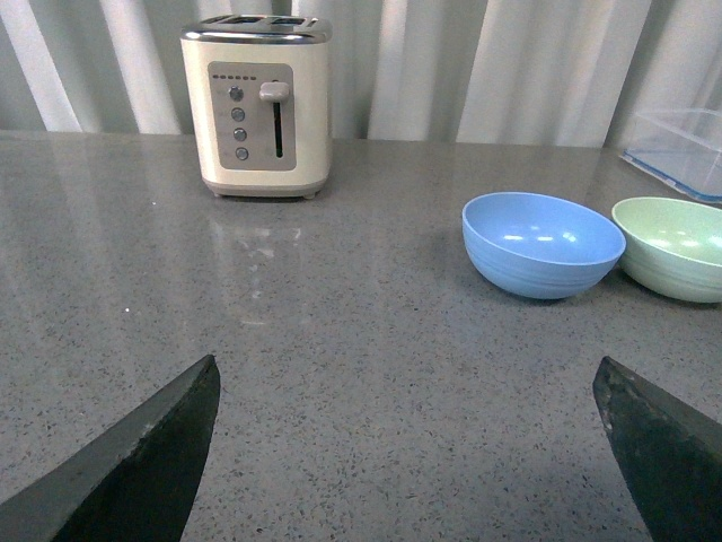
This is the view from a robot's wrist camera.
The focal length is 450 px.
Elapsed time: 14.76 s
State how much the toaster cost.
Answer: The photo can't tell its price.
When you look at this picture and think about how far things are from the camera, which would you say is nearer, the surface at (566, 174) or the blue bowl at (542, 242)? Answer in a sentence.
Answer: The blue bowl at (542, 242) is the nearer one.
More than 150 centimetres between the camera and the surface at (146, 49)?
Answer: no
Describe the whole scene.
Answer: A speckled grey countertop holds a toaster near the back, with two bowls and a clear plastic container toward the right. Pale curtains hang behind the counter. Two dark gripper fingers reach in from the bottom corners.
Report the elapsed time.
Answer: 14.76 s
Need depth of the surface at (582, 210) from the camera. A rough figure will do. Tell me briefly.
Answer: Maybe 42 centimetres.
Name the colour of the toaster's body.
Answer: Cream, with silver metal parts
